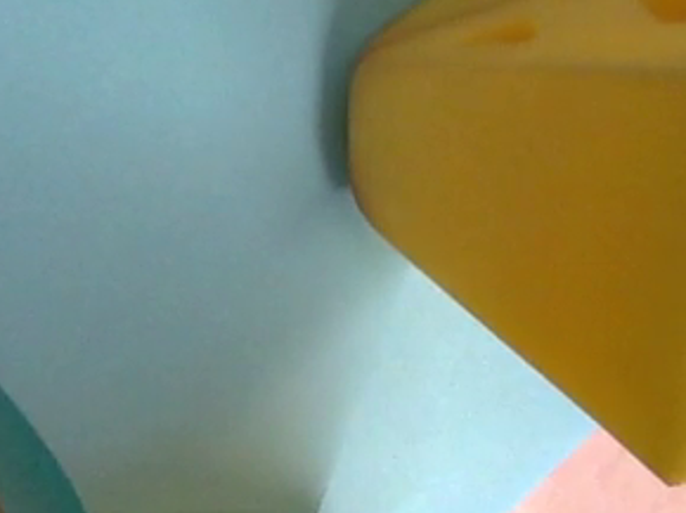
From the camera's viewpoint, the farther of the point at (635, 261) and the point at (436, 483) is the point at (436, 483).
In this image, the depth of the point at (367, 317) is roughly nine centimetres.
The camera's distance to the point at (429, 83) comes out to seven centimetres.
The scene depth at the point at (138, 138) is seven centimetres.
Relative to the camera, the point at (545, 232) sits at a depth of seven centimetres.
